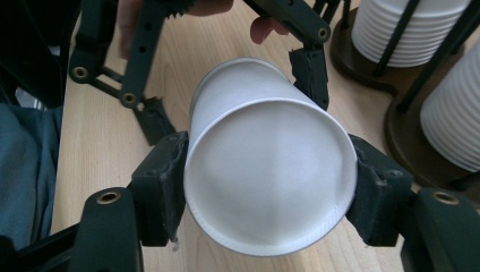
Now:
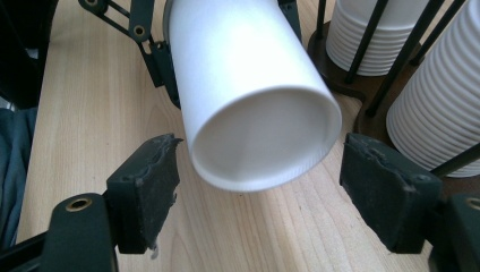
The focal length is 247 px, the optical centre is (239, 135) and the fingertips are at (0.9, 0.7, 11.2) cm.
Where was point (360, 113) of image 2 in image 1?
[390, 108]
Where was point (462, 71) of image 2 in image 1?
out of view
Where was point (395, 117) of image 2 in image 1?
[432, 112]
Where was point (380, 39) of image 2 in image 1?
[417, 27]
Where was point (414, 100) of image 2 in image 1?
[457, 95]
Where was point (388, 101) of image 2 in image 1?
[424, 94]
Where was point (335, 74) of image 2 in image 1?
[363, 66]
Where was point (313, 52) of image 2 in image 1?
[338, 43]
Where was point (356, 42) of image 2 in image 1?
[387, 32]
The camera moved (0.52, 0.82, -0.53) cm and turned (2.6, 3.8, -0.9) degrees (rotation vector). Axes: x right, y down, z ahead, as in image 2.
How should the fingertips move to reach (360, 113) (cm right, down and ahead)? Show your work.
Match in image 1: (390, 108)
Lens distortion: small
With the camera's turn undone = (390, 108) rotated by (-2.6, -3.8, 0.9) degrees = (368, 122)
Disparity in y = 122 - 113 = 9 px, too small to triangulate
Estimated depth: about 20.6 cm
Right of the camera = (x - centre x) * depth / focal length = (360 - 239) * 20.6 / 247 = 10.1 cm
Down from the camera = (y - centre y) * depth / focal length = (113 - 135) * 20.6 / 247 = -1.8 cm
From the fingertips = (right, down, depth) - fingertips = (10.1, -1.8, 20.6) - (0.9, 0.7, 11.2) = (9.2, -2.5, 9.4) cm
Would closing now pinch that exact spot? no
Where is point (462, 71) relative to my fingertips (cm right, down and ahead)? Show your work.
Match in image 1: out of view, so can't triangulate
Estimated depth: about 12.2 cm
Right of the camera = (x - centre x) * depth / focal length = (462 - 239) * 12.2 / 247 = 11.0 cm
Down from the camera = (y - centre y) * depth / focal length = (71 - 135) * 12.2 / 247 = -3.2 cm
From the fingertips = (right, down, depth) - fingertips = (11.0, -3.2, 12.2) - (0.9, 0.7, 11.2) = (10.1, -3.9, 1.0) cm
Would closing now pinch that exact spot? no
